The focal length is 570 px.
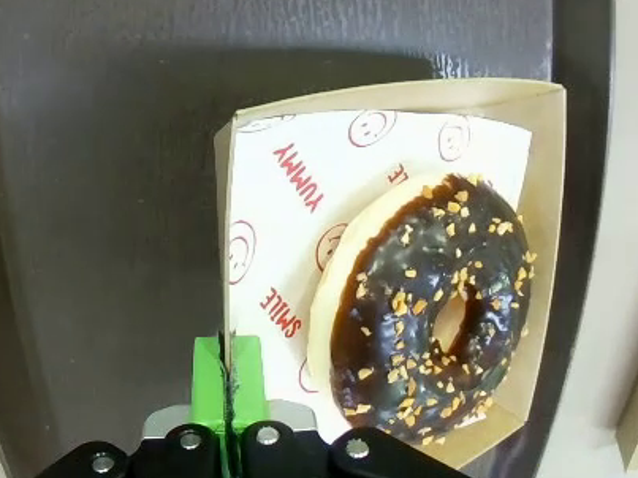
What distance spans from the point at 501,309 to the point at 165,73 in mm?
152

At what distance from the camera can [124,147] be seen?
21.8cm

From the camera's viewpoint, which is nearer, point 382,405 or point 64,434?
point 382,405

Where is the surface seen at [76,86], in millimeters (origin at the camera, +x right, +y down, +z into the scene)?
(-94, -60, 205)

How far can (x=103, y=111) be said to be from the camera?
21.1 cm

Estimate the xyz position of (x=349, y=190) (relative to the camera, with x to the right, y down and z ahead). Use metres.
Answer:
(0.009, -0.014, 0.163)

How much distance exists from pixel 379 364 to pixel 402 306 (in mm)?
19

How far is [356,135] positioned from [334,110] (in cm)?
1.0

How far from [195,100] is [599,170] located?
0.18 m

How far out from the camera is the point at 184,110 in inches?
8.58

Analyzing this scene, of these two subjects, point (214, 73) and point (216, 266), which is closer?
point (214, 73)

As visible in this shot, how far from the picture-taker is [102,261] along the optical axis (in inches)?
9.18

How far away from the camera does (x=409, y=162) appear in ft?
0.56

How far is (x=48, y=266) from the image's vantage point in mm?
229

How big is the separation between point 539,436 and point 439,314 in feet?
0.57

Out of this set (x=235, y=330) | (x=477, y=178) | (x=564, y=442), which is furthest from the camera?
(x=564, y=442)

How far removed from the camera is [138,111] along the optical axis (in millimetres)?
214

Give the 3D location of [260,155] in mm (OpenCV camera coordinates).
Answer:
(-15, -22, 148)

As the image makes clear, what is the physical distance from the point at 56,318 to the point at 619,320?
313mm

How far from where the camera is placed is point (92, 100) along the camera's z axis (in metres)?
0.21

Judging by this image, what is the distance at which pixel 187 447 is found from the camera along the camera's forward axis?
0.333ft

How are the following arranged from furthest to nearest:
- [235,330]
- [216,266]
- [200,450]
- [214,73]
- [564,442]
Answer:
[564,442] → [216,266] → [214,73] → [235,330] → [200,450]

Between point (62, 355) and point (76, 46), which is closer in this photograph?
point (76, 46)
